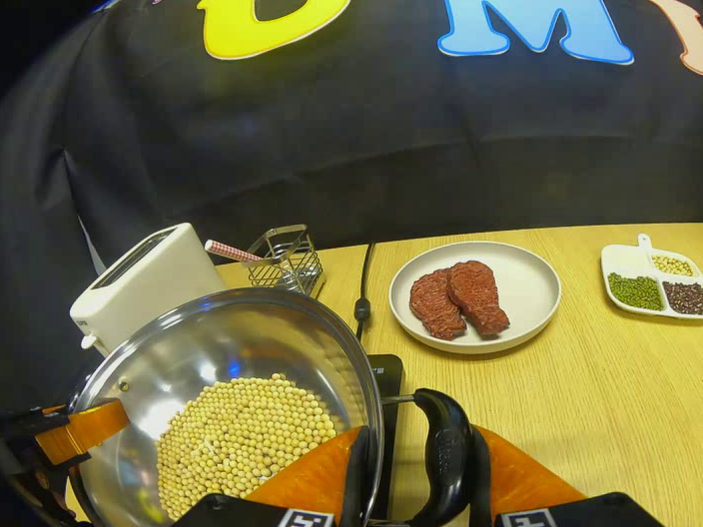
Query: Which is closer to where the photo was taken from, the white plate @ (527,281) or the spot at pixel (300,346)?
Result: The spot at pixel (300,346) is the nearer one.
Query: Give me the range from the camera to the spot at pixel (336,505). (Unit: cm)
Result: Looks like 7.3 centimetres.
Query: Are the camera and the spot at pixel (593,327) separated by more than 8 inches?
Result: Yes
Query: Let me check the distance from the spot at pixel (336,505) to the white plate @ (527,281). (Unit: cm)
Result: About 37.8 centimetres apart.
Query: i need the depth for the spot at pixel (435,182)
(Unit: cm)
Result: That's 52.2 centimetres.
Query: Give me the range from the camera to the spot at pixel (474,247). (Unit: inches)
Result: 17.2 inches or so.
